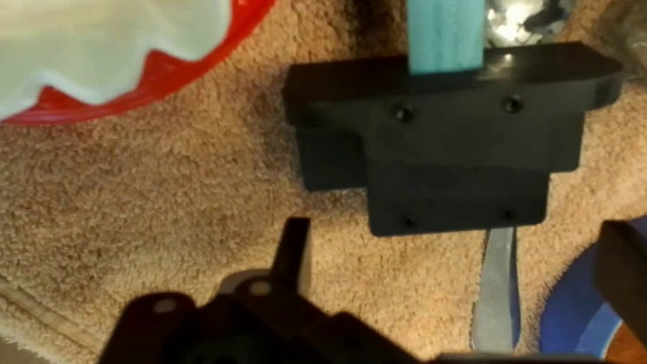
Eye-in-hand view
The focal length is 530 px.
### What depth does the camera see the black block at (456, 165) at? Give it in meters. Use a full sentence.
Relative to the camera, the black block at (456, 165) sits at a depth of 0.151 m.

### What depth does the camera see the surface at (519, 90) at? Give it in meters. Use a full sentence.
Relative to the camera, the surface at (519, 90) sits at a depth of 0.141 m.

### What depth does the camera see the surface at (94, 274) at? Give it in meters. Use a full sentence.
Relative to the camera, the surface at (94, 274) sits at a depth of 0.212 m.

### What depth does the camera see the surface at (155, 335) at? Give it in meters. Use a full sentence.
Relative to the camera, the surface at (155, 335) sits at a depth of 0.100 m.

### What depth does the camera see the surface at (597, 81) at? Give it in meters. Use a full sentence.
Relative to the camera, the surface at (597, 81) sits at a depth of 0.140 m.

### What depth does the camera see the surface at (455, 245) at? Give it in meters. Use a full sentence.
Relative to the camera, the surface at (455, 245) sits at a depth of 0.224 m.

